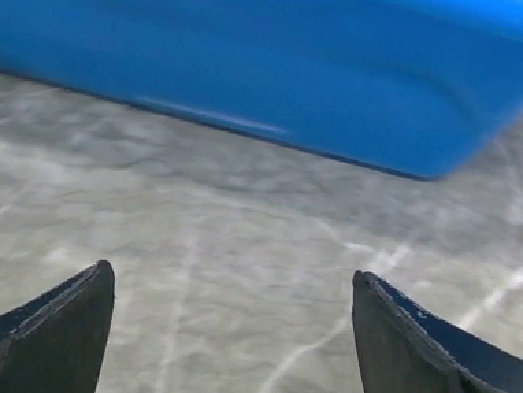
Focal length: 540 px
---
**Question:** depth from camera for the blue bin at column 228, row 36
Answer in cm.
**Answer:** 21.7

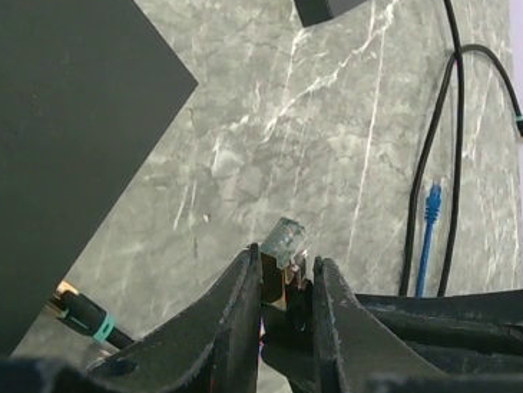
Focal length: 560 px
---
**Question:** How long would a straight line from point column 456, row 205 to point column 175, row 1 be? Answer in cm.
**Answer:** 36.3

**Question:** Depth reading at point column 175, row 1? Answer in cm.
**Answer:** 29.8

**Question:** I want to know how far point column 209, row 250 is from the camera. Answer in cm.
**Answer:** 30.5

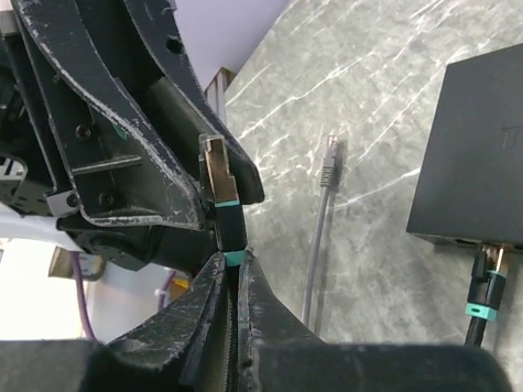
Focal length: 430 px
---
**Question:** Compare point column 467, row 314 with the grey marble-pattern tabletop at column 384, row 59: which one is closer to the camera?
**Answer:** point column 467, row 314

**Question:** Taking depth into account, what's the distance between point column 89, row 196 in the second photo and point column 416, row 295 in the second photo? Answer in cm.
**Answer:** 33.8

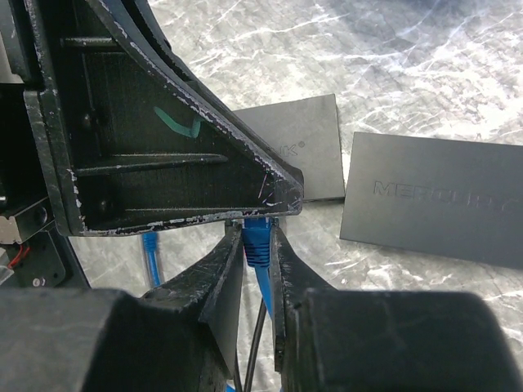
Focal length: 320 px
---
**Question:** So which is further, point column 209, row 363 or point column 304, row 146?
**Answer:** point column 304, row 146

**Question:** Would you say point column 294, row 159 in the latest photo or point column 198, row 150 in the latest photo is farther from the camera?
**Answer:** point column 294, row 159 in the latest photo

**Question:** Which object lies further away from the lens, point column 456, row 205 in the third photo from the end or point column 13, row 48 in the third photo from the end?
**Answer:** point column 456, row 205 in the third photo from the end

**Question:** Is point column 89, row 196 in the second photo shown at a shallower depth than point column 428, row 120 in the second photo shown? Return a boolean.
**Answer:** True

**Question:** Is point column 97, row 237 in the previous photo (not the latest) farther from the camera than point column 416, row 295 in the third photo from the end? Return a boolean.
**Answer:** False

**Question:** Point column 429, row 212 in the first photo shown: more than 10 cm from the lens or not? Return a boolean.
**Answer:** True

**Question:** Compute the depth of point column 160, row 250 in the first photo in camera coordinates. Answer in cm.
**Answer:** 24.1

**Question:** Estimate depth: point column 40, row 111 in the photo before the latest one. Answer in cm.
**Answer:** 18.9

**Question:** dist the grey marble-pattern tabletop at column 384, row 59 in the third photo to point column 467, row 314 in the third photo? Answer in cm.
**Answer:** 20.5

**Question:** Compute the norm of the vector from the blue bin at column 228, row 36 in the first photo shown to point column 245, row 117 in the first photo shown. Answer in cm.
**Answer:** 5.5

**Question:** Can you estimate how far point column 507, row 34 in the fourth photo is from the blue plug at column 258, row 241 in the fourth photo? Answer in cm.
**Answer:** 31.8

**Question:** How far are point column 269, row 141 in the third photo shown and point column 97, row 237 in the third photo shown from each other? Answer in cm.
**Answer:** 19.4

